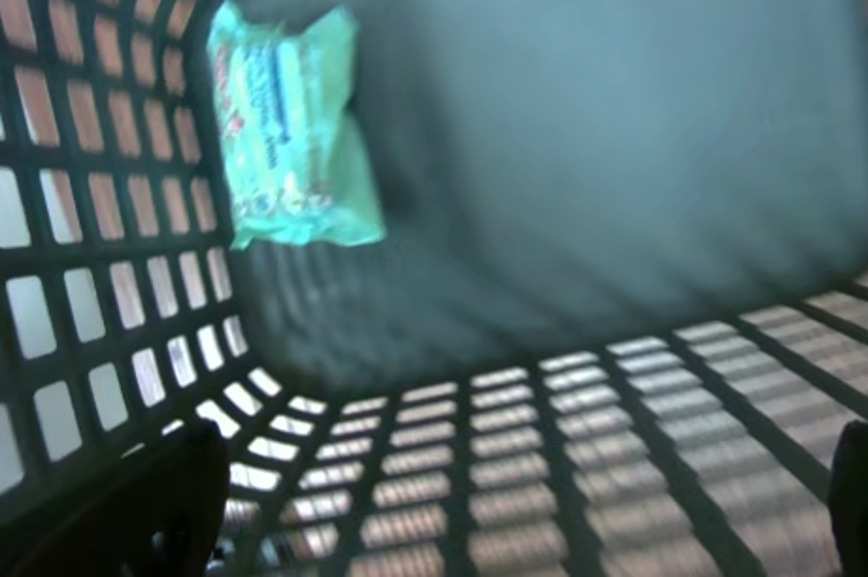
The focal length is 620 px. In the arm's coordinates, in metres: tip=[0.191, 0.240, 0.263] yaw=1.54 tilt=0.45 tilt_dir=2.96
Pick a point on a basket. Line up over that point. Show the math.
Basket: at (542, 389)
Spot straight below the gripper: (486, 295)
Error right in the picture ≈ 0.025 m
Error up in the picture ≈ -0.039 m
Picture right, in the arm's axes = (cos(yaw), sin(yaw)) = (cos(1.54), sin(1.54)) = (0.031, 1.000)
Picture up, in the arm's axes = (-sin(yaw), cos(yaw)) = (-1.000, 0.031)
Move = error right × picture right + error up × picture up = 0.025 × (0.031, 1.000) + (-0.039) × (-1.000, 0.031) = (0.040, 0.024) m
New position = tip + move = (0.191, 0.240) + (0.040, 0.024) = (0.231, 0.264) m
Distance to move = √(0.040² + 0.024²) = 0.047 m
Lined up before the move (within 0.02 m)? 0.047 ≥ 0.02, so no
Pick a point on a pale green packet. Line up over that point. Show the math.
Pale green packet: at (299, 172)
Spot straight below the gripper: (486, 295)
Error right in the picture ≈ -0.091 m
Error up in the picture ≈ 0.061 m
Picture right, in the arm's axes = (cos(yaw), sin(yaw)) = (cos(1.54), sin(1.54)) = (0.031, 1.000)
Picture up, in the arm's axes = (-sin(yaw), cos(yaw)) = (-1.000, 0.031)
Move = error right × picture right + error up × picture up = -0.091 × (0.031, 1.000) + 0.061 × (-1.000, 0.031) = (-0.064, -0.089) m
New position = tip + move = (0.191, 0.240) + (-0.064, -0.089) = (0.127, 0.151) m
Distance to move = √((-0.064)² + (-0.089)²) = 0.110 m
Lined up before the move (within 0.02 m)? 0.110 ≥ 0.02, so no
